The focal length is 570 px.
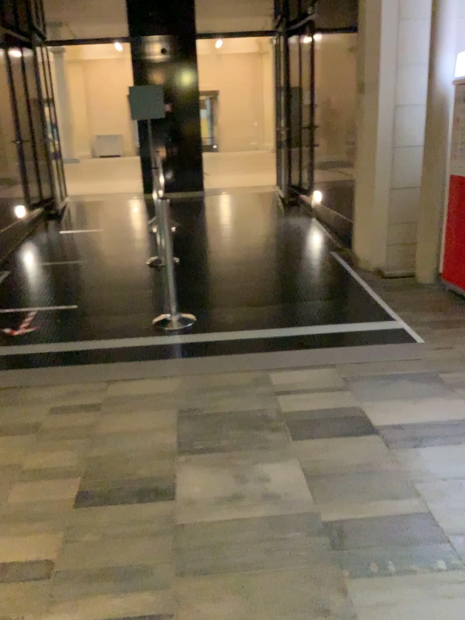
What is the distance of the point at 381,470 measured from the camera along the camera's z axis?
8.75 feet

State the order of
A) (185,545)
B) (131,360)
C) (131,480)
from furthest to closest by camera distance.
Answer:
(131,360) → (131,480) → (185,545)

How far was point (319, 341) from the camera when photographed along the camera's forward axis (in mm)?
4206

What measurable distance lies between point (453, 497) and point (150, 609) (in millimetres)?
1338

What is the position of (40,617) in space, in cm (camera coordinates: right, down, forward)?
(-65, 104, 191)

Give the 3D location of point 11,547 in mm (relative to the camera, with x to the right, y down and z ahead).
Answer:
(-875, 941, 2247)

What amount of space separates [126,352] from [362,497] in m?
2.22

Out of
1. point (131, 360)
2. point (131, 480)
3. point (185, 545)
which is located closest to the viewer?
point (185, 545)

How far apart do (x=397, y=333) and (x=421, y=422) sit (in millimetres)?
1301

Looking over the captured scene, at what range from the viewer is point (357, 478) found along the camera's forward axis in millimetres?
2617

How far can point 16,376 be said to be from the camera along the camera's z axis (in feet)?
12.7

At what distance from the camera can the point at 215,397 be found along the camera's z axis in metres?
3.48

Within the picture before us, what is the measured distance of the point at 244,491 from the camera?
8.39 ft

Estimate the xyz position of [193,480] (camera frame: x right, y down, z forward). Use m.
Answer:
(-0.18, 0.79, 2.65)

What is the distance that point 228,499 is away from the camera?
2500 mm

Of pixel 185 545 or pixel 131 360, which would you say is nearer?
pixel 185 545

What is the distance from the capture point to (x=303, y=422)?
315 cm

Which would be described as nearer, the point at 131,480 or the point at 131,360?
the point at 131,480

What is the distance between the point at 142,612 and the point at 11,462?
49.2 inches

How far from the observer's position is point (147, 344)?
14.0 ft

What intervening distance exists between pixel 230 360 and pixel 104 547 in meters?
1.93

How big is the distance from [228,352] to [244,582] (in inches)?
86.6
